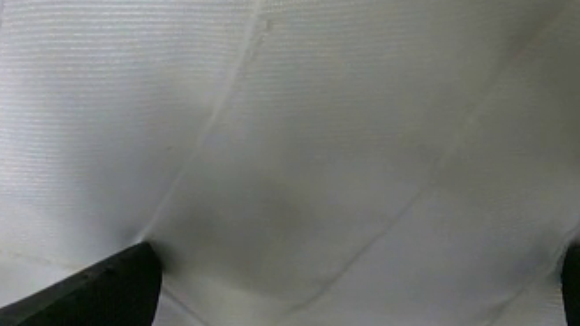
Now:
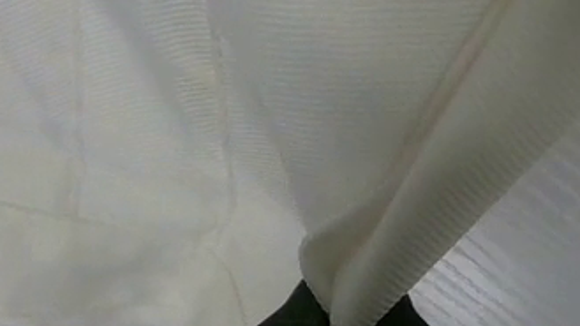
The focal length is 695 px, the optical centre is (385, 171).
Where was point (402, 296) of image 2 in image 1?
on the gripper
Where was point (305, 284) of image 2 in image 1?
on the gripper
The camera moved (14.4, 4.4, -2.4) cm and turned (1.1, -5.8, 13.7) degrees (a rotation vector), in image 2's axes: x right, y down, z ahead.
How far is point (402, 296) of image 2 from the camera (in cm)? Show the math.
Match in image 1: it moves with the camera, so can't triangulate
Estimated depth ≈ 11.3 cm
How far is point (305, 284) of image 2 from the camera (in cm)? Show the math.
Match in image 1: it moves with the camera, so can't triangulate
Estimated depth ≈ 11.7 cm
